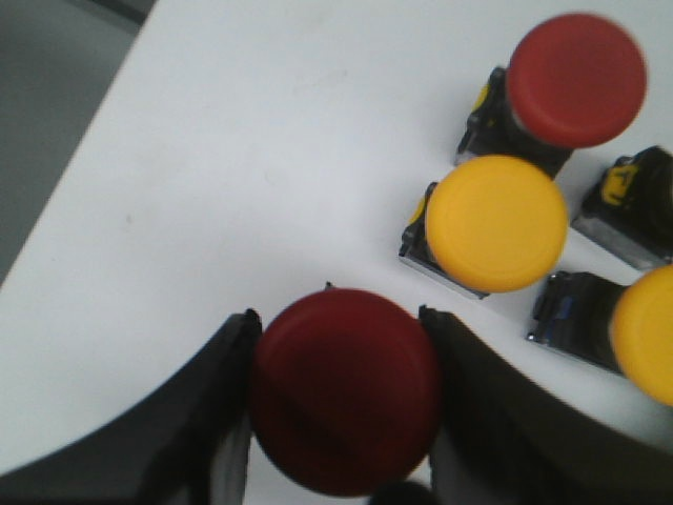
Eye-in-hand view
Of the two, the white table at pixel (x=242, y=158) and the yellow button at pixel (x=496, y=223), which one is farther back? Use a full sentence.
Seen from the camera, of the white table at pixel (x=242, y=158) and the yellow button at pixel (x=496, y=223) the further one is the white table.
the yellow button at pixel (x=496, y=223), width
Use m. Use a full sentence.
The yellow button at pixel (x=496, y=223) has a width of 0.039 m.
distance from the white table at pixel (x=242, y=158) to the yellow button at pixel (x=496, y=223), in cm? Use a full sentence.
distance from the white table at pixel (x=242, y=158) to the yellow button at pixel (x=496, y=223) is roughly 12.3 cm
